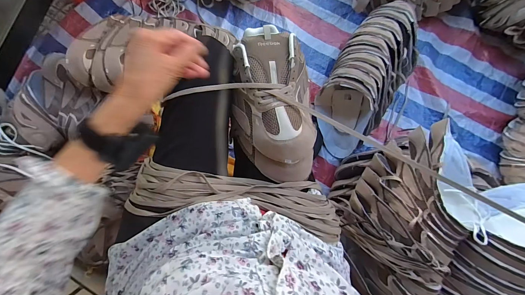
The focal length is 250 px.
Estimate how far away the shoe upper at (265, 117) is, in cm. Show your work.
Opposite edges: (274, 25), (274, 182)
Actual span ≈ 26.7 cm
Span in the image = 182 - 25 = 157 px
Depth = focal length · actual span / span in the image = 250 · 26.7 / 157 = 42.5 cm
